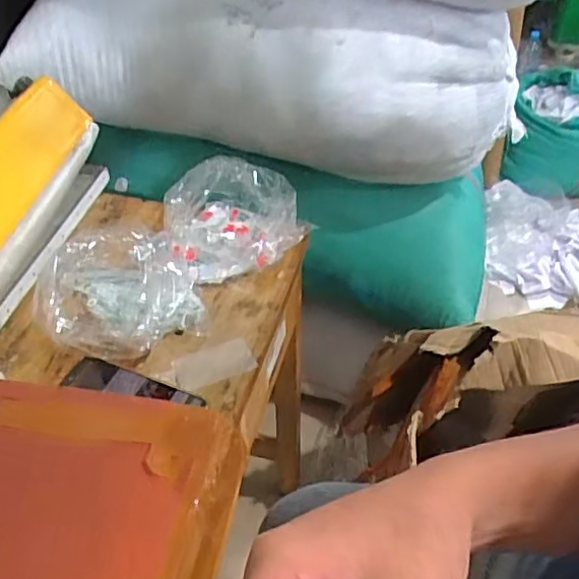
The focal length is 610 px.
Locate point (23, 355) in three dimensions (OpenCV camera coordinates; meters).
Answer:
(-0.315, 0.078, 0.728)

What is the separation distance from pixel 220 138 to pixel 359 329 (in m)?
0.523

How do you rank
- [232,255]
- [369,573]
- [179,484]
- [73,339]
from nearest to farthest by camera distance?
[369,573]
[179,484]
[73,339]
[232,255]

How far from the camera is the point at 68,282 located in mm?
792

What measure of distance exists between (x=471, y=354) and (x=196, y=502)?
61.8cm

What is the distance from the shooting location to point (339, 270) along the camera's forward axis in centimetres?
120.2

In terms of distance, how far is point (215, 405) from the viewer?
66.9cm

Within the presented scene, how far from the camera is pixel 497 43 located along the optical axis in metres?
1.024

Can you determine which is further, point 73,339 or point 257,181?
point 257,181

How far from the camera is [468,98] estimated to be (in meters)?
0.971

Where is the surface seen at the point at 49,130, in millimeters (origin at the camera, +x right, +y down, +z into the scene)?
(-128, -84, 325)

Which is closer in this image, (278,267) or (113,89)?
(278,267)

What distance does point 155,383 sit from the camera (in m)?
0.678

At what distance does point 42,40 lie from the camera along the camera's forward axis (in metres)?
1.032

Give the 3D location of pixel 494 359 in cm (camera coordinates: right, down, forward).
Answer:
(32.3, 11.0, 97.0)

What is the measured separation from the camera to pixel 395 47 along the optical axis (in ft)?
3.126

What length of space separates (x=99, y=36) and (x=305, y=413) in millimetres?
931

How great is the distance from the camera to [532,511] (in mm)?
316

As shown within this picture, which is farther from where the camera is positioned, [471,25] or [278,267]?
[471,25]

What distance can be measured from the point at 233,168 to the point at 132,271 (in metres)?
0.198

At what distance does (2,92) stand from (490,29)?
84.8 cm

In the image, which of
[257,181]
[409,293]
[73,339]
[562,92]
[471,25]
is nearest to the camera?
[73,339]

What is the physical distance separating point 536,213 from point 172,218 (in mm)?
1407
